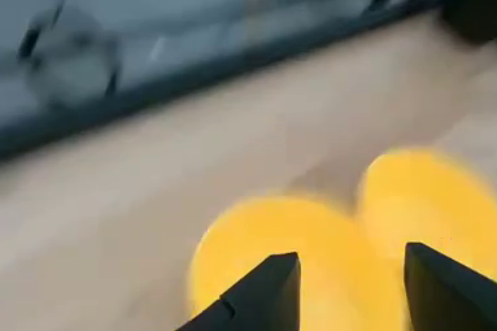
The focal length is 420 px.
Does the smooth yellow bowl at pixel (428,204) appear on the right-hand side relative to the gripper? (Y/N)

Y

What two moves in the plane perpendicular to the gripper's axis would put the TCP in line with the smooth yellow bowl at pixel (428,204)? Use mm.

85 mm right, 75 mm down

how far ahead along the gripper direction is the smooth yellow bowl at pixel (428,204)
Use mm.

about 216 mm

